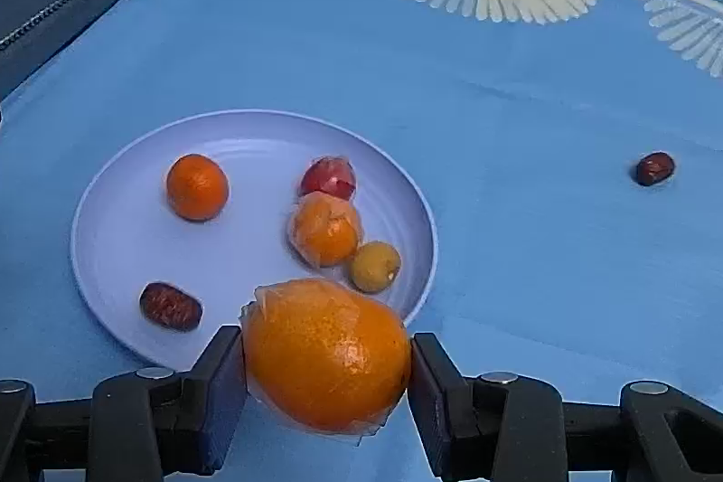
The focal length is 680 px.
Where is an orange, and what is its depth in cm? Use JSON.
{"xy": [326, 354], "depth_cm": 12.6}
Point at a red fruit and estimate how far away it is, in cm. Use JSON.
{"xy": [332, 174], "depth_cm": 39.4}
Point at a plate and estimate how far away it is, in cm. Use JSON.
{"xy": [131, 240], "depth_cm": 36.9}
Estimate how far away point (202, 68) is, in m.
0.506
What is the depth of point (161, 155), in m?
0.408
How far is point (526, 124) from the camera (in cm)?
48.1
